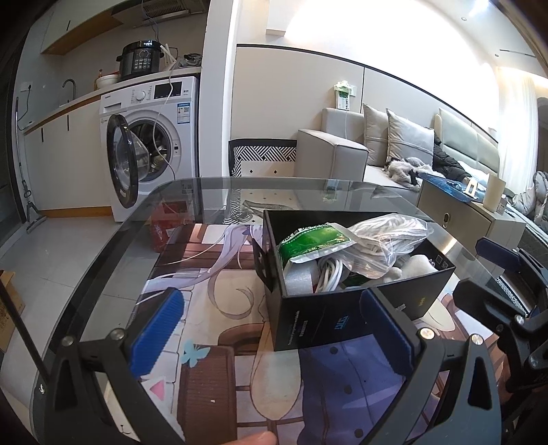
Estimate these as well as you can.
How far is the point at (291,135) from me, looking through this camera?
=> 152.5cm
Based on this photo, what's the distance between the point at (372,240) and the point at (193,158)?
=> 107.2cm
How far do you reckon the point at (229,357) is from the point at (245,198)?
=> 34.6cm
